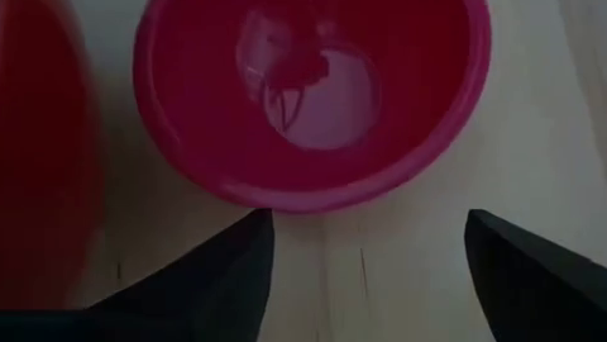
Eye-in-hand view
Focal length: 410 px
| nearest to cam (pixel (285, 27)|pixel (430, 65)) | pixel (430, 65) |
| pixel (6, 9) range from camera | 8 centimeters |
| pixel (243, 36) depth (from camera) | 17 centimeters |
| measured depth of pixel (113, 261) | 18 centimeters |
| pixel (196, 100) camera depth | 16 centimeters |
